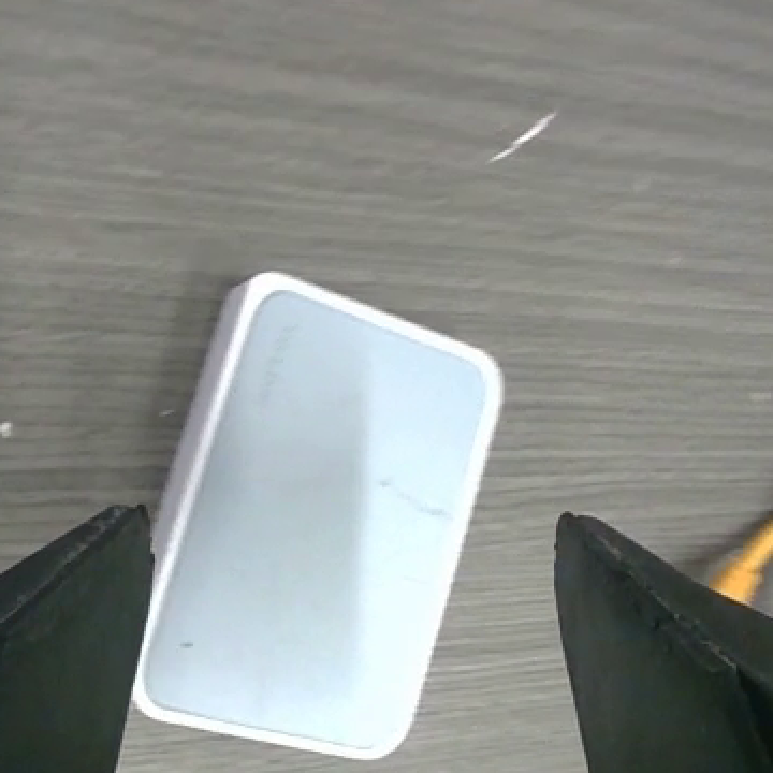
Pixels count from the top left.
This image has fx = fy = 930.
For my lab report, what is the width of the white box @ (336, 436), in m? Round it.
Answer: I'd estimate 0.07 m.
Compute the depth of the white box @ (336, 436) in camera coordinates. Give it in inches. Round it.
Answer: 9 in, roughly.
